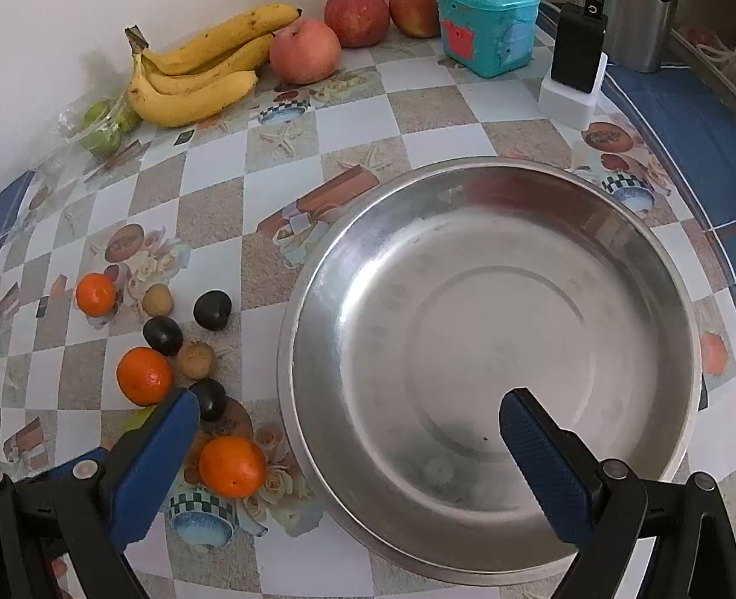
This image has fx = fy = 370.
If you measured straight from pixel (185,149) to pixel (428,324) with a ruler, what would you get?
~29.2 cm
If you measured straight from pixel (571,474) to pixel (514,358) with a ruler, what would you get?
~13.3 cm
If you measured straight from pixel (33,262) to pixel (642,288) with a ruler, what would you get?
~58.7 cm
Please report the distance between the lens and pixel (642,288).
~18.1 cm
I want to know how far pixel (514,358) is from the camera.
~19.7 cm
What margin of depth does pixel (33,262) have over pixel (571,474)?
~24.3 cm
Is pixel (185,149) more in the foreground than pixel (145,463)? (Y/N)
N
